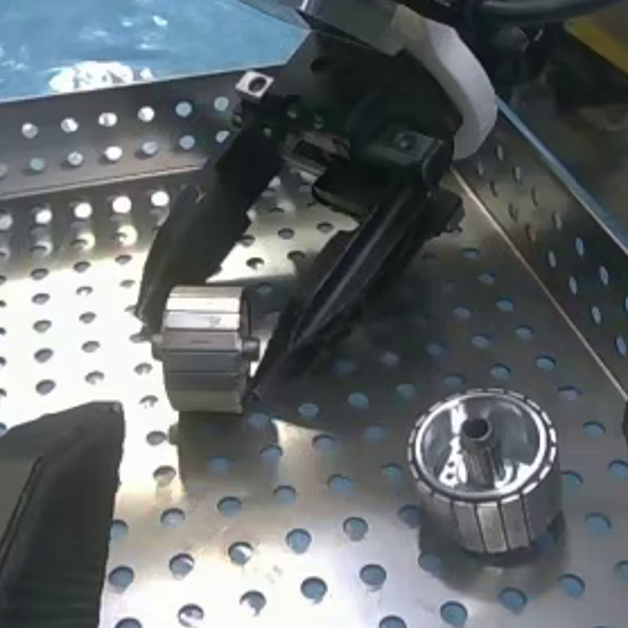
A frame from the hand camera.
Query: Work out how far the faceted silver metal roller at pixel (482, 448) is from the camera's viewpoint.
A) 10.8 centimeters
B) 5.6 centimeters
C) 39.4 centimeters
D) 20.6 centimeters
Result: D
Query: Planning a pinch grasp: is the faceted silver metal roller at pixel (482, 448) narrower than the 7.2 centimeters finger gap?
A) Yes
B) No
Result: A
